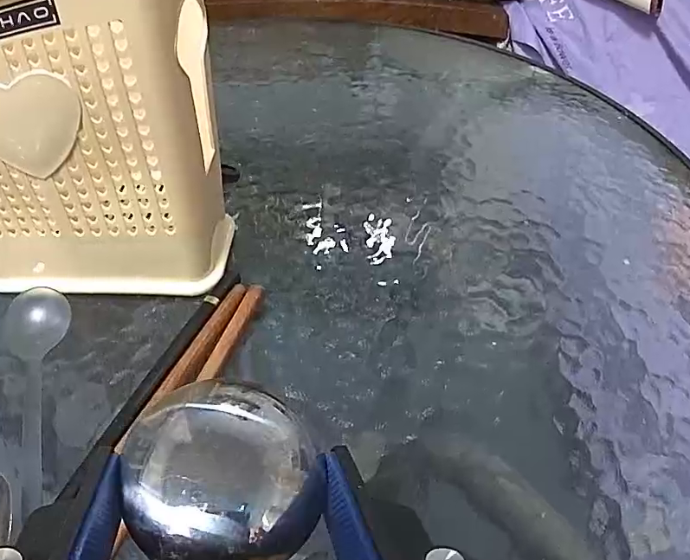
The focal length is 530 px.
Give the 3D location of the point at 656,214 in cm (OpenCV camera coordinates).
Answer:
(21.7, -4.8, 31.9)

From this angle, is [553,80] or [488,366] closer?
[488,366]

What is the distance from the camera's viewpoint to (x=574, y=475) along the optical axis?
0.608ft

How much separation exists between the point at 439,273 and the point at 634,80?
556 millimetres

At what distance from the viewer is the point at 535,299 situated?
25.4 centimetres

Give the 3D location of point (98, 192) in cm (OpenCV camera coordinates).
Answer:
(-10.3, -3.9, 20.7)

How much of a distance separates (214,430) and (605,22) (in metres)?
0.762

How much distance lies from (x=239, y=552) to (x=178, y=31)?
168 mm

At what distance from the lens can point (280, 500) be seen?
10.5 centimetres

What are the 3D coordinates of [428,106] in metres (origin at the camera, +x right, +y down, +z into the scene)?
(0.072, -0.138, 0.413)

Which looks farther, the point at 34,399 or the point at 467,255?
the point at 467,255

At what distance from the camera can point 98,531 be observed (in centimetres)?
8.1

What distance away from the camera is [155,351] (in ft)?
0.726

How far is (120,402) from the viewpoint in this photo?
20.1 cm

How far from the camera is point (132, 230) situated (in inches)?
8.78

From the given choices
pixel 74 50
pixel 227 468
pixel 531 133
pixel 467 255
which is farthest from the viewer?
pixel 531 133

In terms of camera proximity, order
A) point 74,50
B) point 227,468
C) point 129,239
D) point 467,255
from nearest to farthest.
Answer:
point 227,468 → point 74,50 → point 129,239 → point 467,255

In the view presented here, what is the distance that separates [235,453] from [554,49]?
0.735 metres

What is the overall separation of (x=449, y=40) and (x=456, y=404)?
47.8 centimetres

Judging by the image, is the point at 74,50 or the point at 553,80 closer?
the point at 74,50

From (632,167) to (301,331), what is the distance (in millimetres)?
296

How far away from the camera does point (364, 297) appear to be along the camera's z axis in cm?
25.2

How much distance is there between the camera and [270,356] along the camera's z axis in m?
0.223
